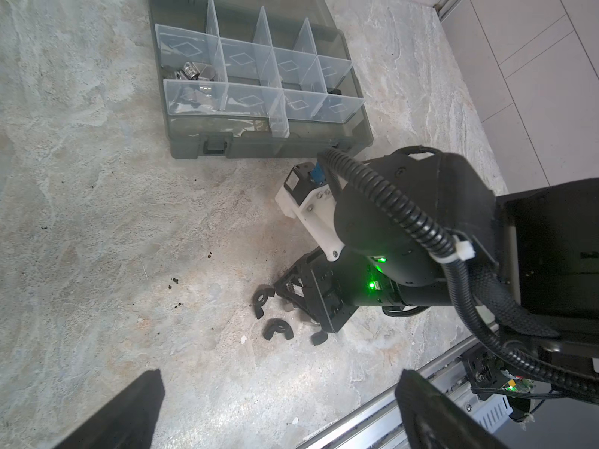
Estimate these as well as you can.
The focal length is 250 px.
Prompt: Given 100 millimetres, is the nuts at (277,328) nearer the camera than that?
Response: No

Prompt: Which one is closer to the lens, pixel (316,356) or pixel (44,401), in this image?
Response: pixel (44,401)

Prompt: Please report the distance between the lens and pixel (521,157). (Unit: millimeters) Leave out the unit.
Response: 675

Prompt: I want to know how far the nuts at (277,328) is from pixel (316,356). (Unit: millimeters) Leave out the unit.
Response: 70

